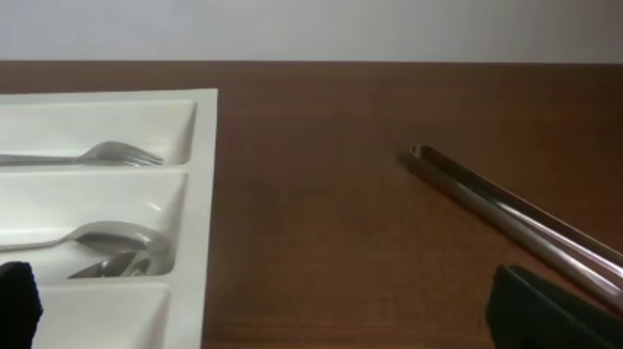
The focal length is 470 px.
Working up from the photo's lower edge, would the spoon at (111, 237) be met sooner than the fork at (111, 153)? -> Yes
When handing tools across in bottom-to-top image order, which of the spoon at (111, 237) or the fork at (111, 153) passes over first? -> The spoon
